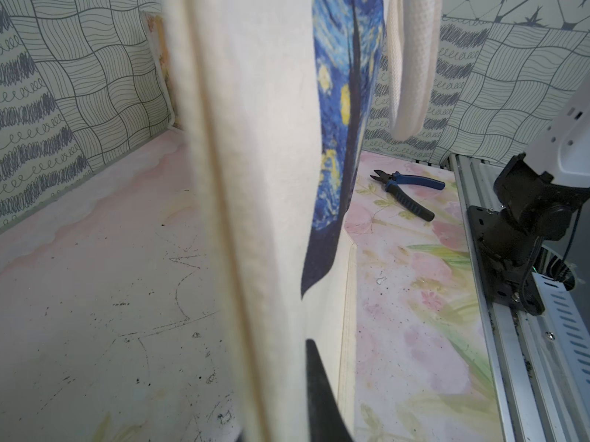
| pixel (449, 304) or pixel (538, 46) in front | pixel (449, 304) |
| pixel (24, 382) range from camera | 26 cm |
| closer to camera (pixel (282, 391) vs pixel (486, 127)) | pixel (282, 391) |
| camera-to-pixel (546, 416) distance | 27 cm |
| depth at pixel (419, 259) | 40 cm |
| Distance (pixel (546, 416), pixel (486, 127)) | 53 cm |
